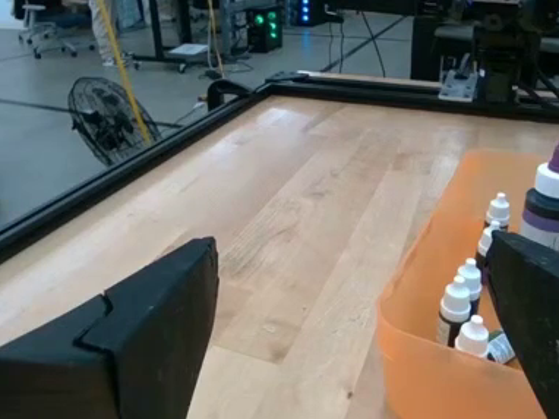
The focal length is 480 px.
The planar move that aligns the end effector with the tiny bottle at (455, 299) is 80 mm right and 118 mm down.
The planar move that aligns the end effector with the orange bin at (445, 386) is 57 mm right and 122 mm down.
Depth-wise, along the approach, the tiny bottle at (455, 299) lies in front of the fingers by 143 mm.
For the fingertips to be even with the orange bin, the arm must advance 80 mm.
